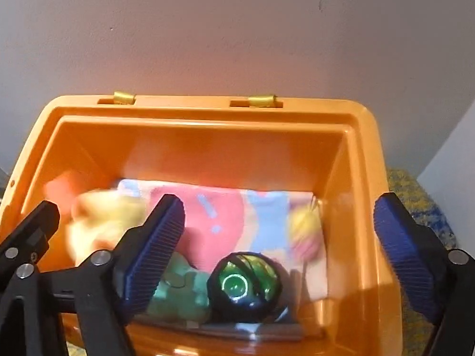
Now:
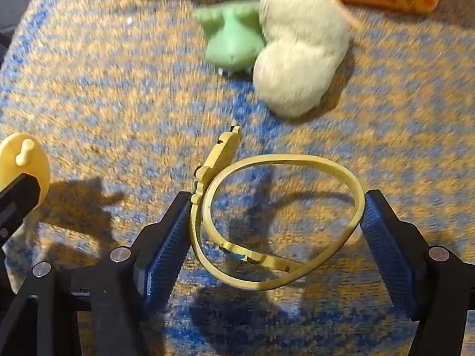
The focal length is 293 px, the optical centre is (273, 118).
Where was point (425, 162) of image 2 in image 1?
out of view
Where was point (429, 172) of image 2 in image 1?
out of view
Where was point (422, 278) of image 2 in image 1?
on the gripper
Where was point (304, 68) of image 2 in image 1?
out of view
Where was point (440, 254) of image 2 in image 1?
on the gripper
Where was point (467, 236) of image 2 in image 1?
out of view
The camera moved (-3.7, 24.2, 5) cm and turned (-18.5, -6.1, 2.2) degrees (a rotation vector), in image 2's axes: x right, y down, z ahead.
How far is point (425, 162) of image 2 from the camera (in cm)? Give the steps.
Same point in image 1: out of view, so can't triangulate
Estimated depth: about 17.8 cm
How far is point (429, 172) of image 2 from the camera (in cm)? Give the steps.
Same point in image 1: out of view, so can't triangulate
Estimated depth: about 17.6 cm
